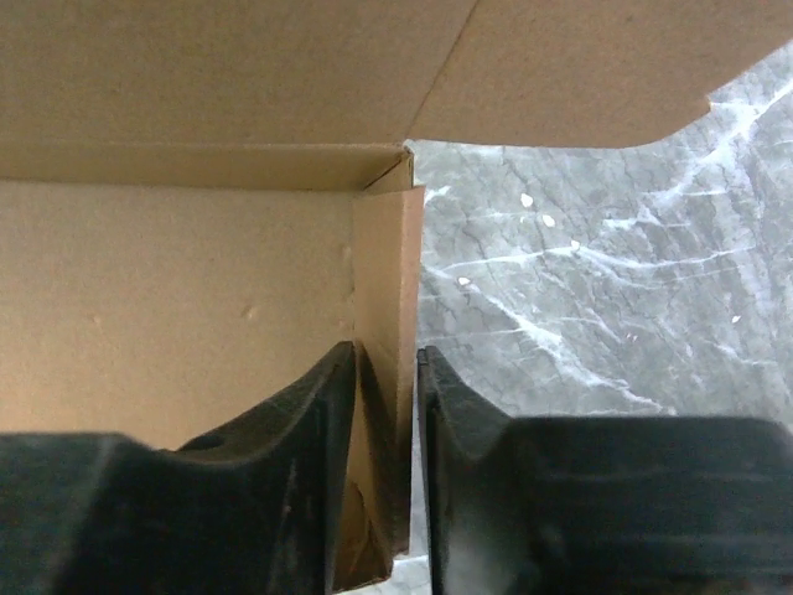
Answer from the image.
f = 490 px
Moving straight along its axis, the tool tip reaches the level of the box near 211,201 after 4cm.
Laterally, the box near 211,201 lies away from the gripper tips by 6cm to the left.
